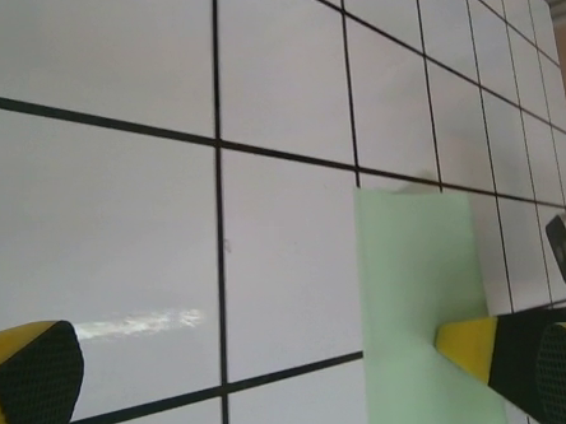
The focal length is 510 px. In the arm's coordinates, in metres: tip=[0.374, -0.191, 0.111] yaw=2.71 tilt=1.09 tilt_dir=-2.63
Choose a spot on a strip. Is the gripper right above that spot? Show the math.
Strip: pixel (420, 287)
Where the gripper would land: (67, 341)
Gap right in the image ≈ 0.214 m
Gap up in the image ≈ 0.032 m
Image right, in the arm's axes = (cos(yaw), sin(yaw)) = (cos(2.71), sin(2.71)) = (-0.908, 0.418)
Image up, in the arm's axes = (-sin(yaw), cos(yaw)) = (-0.418, -0.908)
Move = gap right · image right + gap up · image up = 0.214 · (-0.908, 0.418) + 0.032 · (-0.418, -0.908) = (-0.208, 0.060) m
New position = tip + move = (0.374, -0.191) + (-0.208, 0.060) = (0.166, -0.131) m
Length of the move = √((-0.208)² + 0.060²) = 0.216 m
Lined up (within 0.02 m)? 0.216 ≥ 0.02, so no
